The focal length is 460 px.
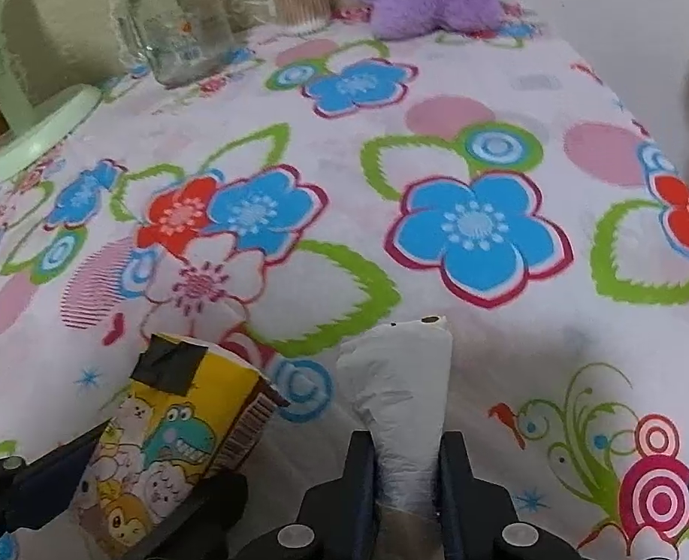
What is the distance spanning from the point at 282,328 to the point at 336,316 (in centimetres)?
2.3

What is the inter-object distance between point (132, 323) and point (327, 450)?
121 mm

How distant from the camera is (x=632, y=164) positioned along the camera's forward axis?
8.29 inches

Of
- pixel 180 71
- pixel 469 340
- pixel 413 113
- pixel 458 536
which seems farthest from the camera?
pixel 180 71

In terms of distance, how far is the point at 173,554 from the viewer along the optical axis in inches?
3.63

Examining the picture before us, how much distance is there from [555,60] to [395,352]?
302mm

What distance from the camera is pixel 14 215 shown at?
1.113 ft

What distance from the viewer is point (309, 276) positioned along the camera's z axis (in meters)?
0.20

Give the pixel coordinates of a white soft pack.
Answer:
(405, 402)

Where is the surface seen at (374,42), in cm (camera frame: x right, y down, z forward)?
(2.1, -21.3, 37.5)

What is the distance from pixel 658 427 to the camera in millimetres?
124

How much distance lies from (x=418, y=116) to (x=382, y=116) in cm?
2.3

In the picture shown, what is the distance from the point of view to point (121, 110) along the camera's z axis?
0.41 m

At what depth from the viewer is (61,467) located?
4.58 inches

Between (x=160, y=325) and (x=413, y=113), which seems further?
(x=413, y=113)

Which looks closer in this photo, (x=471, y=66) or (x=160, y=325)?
(x=160, y=325)

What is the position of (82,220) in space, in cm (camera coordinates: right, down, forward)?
(-18.6, -4.6, 28.9)

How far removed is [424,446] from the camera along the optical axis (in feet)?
0.34
